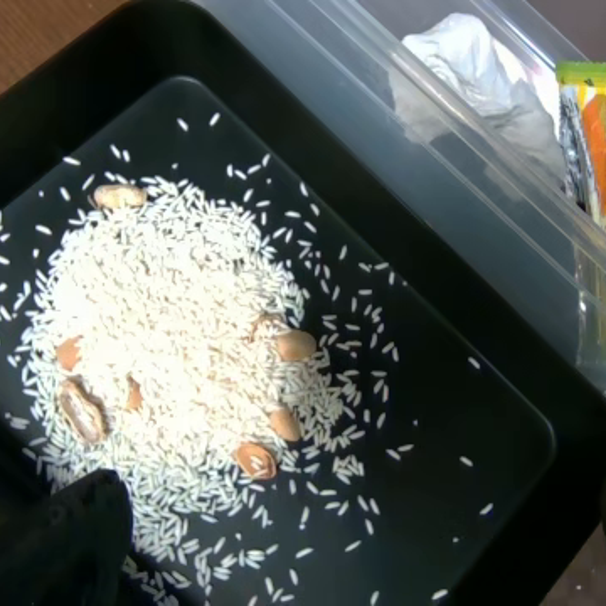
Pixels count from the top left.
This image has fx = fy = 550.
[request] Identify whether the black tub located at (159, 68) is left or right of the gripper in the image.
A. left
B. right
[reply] A
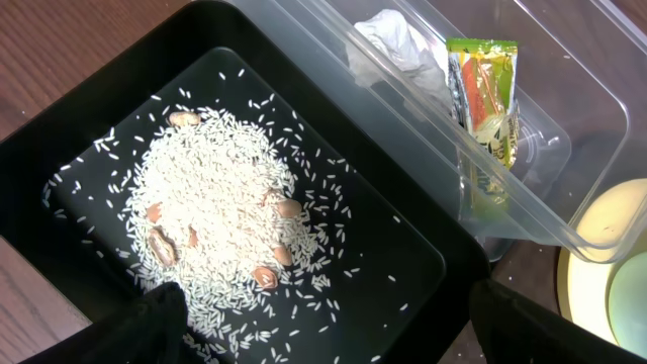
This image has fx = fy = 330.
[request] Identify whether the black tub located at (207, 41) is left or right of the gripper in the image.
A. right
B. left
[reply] B
